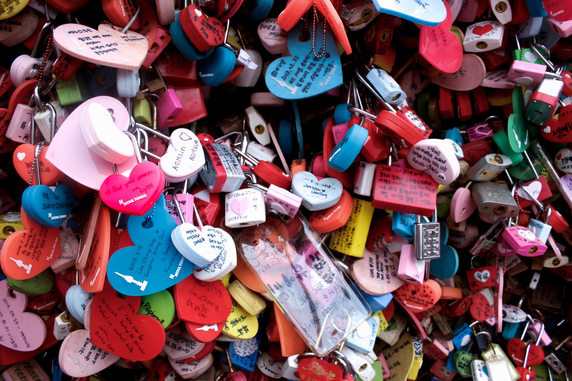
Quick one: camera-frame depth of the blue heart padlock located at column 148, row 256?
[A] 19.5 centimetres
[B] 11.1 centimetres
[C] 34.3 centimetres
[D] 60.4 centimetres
[C] 34.3 centimetres
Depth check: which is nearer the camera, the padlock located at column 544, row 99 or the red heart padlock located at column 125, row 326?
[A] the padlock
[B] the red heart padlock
[B] the red heart padlock
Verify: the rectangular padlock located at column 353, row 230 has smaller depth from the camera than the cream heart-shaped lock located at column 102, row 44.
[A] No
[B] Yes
[A] No
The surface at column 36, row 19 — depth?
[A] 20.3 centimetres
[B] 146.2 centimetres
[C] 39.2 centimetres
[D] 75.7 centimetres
[C] 39.2 centimetres
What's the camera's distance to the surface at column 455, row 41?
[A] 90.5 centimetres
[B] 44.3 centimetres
[B] 44.3 centimetres
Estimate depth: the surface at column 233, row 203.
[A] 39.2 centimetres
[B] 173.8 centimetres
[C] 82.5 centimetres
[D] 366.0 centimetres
[A] 39.2 centimetres
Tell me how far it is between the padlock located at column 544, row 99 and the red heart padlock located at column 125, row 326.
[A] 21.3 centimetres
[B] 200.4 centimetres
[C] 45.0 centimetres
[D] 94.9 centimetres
[C] 45.0 centimetres
